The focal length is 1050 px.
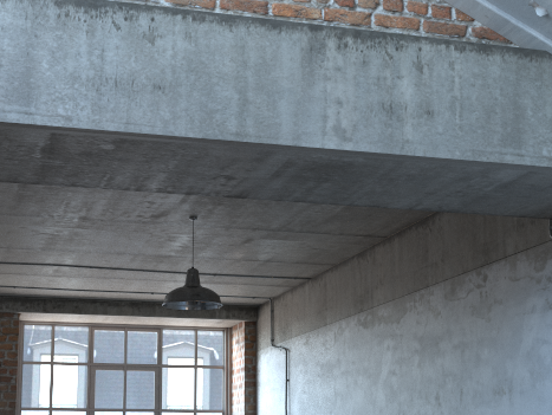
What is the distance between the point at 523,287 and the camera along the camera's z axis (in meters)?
7.27

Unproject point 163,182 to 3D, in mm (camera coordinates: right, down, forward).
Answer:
(-640, -140, 5972)

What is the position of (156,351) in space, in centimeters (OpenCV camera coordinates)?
(-162, 195, 1405)

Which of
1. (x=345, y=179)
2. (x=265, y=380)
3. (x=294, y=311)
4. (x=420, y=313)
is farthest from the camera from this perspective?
(x=265, y=380)

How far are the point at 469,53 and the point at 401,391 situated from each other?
4.15 m

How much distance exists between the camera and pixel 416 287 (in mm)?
8956

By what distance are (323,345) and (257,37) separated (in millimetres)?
6233

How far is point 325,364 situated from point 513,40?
5764mm

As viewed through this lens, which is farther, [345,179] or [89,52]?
[345,179]

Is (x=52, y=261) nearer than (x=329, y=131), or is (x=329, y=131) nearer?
(x=329, y=131)

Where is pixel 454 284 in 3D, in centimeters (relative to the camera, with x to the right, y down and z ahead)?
(141, 61, 828)

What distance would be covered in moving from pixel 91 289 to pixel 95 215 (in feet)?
12.3

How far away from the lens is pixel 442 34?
584 cm

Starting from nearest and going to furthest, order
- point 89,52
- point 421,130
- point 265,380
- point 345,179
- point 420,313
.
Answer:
point 89,52, point 421,130, point 345,179, point 420,313, point 265,380

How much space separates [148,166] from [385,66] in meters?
1.36

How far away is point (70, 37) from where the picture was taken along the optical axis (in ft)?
16.8

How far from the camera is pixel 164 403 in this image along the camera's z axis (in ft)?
45.7

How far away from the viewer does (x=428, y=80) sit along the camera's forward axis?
5.63m

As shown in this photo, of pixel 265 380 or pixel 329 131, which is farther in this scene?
pixel 265 380

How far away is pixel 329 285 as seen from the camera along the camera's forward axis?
36.4 ft

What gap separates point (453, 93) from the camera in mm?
5657

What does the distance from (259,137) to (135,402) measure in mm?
9214

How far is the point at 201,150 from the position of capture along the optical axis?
17.7ft
